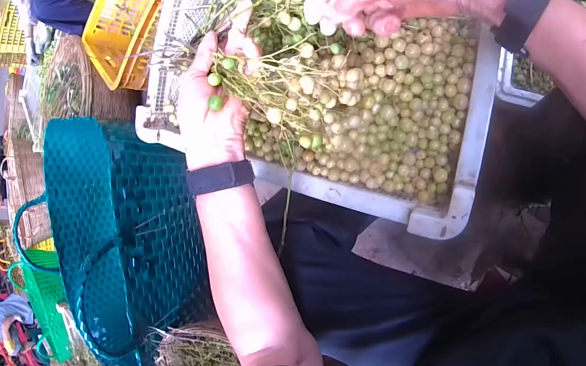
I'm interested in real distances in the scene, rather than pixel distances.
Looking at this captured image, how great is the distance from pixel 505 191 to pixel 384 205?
0.392m

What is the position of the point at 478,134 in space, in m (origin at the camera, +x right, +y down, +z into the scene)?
(0.187, -0.048, 0.288)

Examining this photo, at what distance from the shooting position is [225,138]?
289 mm

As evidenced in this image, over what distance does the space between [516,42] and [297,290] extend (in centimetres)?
31.5

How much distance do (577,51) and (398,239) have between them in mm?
611

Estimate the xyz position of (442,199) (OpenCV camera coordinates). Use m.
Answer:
(0.168, 0.022, 0.339)

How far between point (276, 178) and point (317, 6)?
0.791ft

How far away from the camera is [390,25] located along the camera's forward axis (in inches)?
8.68

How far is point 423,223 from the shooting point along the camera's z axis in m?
0.318

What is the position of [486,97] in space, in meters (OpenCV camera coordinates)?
(0.190, -0.084, 0.274)

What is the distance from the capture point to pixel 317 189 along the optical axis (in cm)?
40.3

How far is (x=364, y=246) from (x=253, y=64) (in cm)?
56.8

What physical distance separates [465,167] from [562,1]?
0.201 metres

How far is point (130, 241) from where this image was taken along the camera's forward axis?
1.778 ft

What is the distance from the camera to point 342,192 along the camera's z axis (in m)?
0.387

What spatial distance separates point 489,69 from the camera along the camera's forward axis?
10.44 inches

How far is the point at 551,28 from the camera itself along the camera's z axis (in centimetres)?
14.0

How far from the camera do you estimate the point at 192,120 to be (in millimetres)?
289
